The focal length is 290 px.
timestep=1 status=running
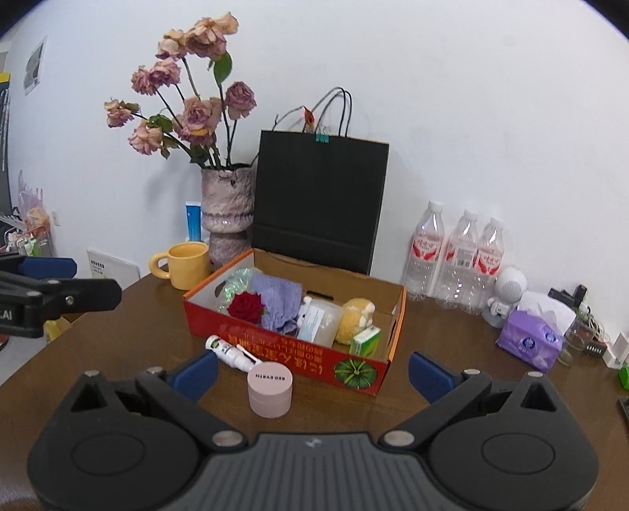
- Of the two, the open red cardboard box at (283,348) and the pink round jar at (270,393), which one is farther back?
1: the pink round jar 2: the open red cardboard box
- 2
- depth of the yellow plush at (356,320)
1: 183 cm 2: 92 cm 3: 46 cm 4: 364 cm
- 3
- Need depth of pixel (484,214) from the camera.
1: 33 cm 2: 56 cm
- 2
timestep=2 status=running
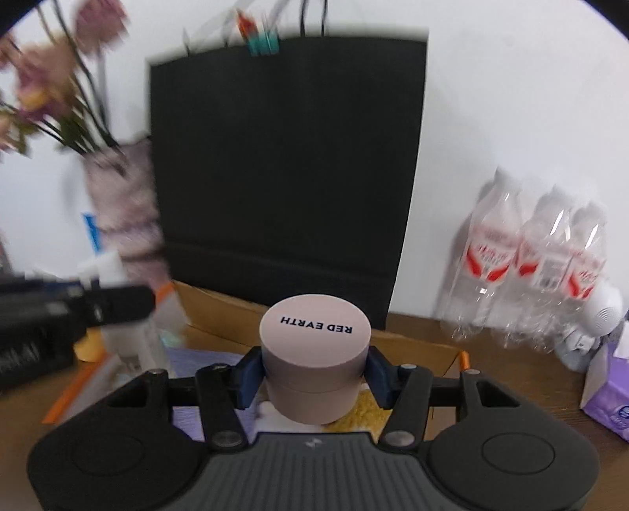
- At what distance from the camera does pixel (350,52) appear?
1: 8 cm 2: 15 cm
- 2
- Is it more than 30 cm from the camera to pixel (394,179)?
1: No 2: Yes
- 1
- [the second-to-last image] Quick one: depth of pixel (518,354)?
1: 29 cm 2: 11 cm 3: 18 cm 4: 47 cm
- 4
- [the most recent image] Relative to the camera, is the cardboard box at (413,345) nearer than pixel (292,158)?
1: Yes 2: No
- 2
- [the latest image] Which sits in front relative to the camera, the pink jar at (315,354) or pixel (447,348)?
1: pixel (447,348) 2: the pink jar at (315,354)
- 2
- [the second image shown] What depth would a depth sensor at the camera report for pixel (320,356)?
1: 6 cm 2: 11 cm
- 2
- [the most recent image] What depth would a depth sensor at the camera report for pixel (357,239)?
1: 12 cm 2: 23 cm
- 2
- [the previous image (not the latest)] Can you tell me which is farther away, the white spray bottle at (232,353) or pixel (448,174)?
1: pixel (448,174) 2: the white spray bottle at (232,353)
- 1
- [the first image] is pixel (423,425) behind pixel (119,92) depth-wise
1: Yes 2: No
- 2
